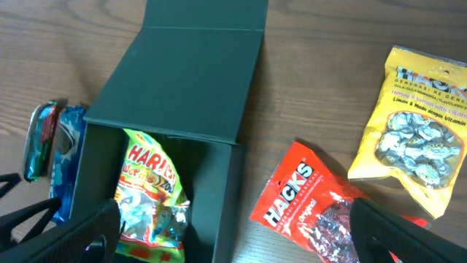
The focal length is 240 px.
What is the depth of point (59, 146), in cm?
35.6
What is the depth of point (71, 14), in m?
0.427
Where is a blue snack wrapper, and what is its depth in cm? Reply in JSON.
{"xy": [71, 125], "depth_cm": 35.4}
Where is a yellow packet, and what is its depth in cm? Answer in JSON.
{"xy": [411, 150], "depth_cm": 25.6}
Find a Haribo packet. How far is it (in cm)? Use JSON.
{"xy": [153, 203], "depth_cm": 31.9}
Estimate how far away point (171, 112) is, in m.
0.295
